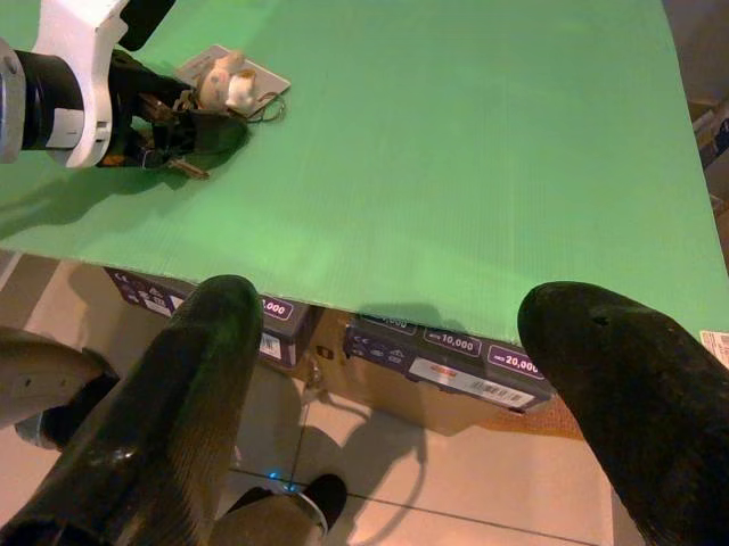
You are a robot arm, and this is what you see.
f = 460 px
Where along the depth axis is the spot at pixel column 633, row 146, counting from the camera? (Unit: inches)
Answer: 13.1
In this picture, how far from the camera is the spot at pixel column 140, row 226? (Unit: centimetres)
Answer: 28.0
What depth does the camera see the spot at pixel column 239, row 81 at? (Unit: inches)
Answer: 12.5
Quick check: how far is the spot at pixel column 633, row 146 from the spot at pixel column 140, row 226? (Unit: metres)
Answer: 0.344
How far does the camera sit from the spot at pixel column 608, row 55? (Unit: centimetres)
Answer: 37.7
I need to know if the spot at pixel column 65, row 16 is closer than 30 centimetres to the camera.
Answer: yes
